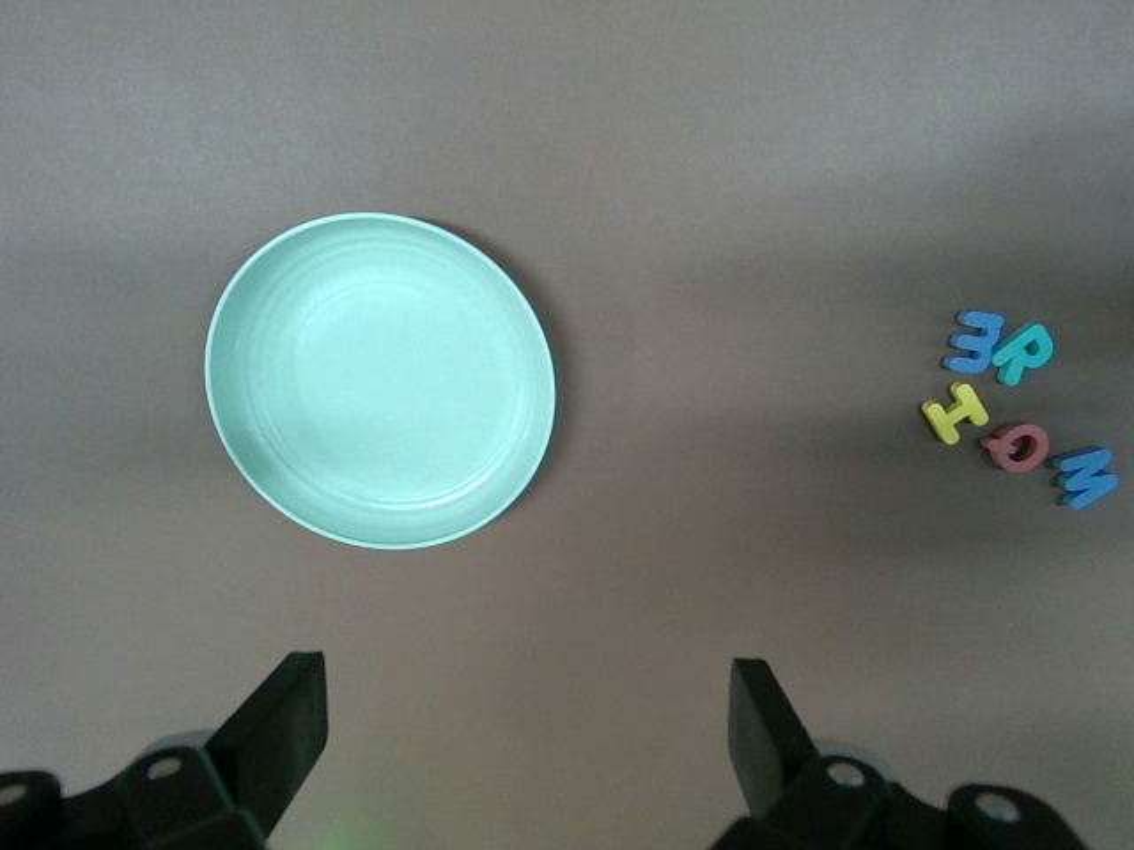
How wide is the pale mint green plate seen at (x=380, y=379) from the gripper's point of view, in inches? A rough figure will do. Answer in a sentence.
The pale mint green plate seen at (x=380, y=379) is approximately 8 inches in width.
